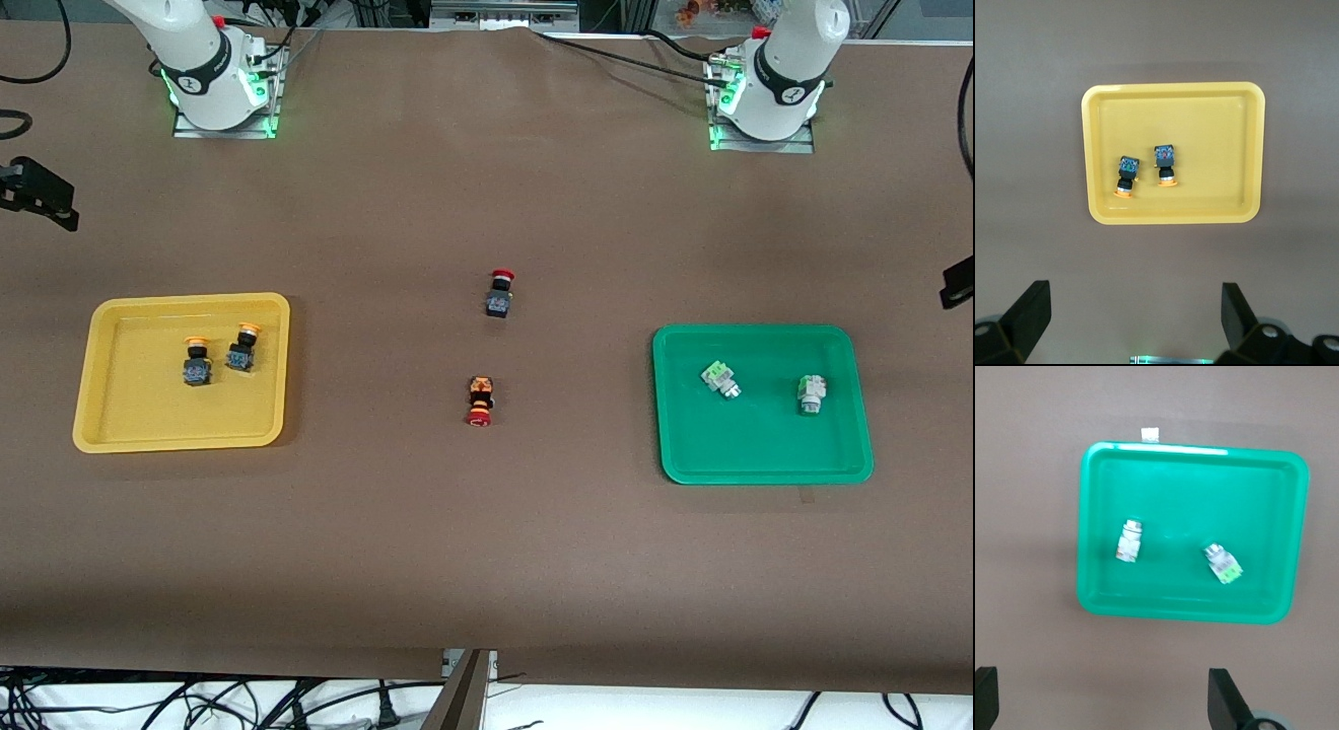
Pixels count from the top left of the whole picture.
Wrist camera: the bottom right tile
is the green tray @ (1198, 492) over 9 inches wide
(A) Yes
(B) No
(A) Yes
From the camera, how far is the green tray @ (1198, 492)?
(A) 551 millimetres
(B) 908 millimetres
(A) 551 millimetres
